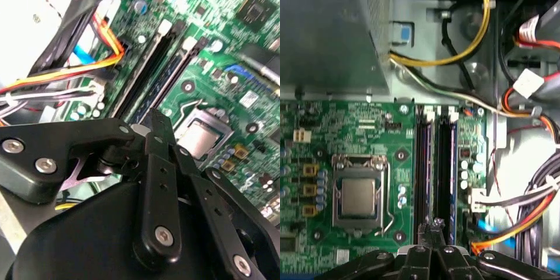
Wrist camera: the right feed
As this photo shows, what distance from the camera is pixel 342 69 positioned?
0.504ft

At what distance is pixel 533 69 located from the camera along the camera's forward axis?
9.09 inches

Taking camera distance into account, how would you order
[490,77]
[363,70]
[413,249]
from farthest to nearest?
[490,77]
[363,70]
[413,249]

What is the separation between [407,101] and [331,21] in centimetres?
13.5

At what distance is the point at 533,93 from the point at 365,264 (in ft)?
0.467

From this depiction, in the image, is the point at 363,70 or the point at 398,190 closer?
the point at 363,70

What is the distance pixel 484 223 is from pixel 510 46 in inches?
6.18

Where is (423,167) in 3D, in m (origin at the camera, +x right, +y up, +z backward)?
(0.003, -0.025, -0.213)

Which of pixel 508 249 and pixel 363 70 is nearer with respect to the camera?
pixel 363 70

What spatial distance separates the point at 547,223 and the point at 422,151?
15.2 centimetres

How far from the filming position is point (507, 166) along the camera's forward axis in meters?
0.235

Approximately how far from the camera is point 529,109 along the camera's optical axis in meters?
0.203

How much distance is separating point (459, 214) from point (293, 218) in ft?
0.503

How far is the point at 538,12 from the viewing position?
0.162 meters

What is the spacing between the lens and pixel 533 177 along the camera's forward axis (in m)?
0.180

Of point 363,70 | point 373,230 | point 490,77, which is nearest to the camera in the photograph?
point 363,70

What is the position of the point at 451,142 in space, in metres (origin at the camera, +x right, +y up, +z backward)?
(0.027, -0.002, -0.199)

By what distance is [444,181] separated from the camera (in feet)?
0.685

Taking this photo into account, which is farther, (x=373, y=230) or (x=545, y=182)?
(x=373, y=230)

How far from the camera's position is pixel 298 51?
12.5 cm

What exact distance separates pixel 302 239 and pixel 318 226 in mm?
19

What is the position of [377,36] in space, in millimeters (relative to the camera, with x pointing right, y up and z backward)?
(-23, 56, -125)

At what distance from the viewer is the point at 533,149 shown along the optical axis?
238 mm
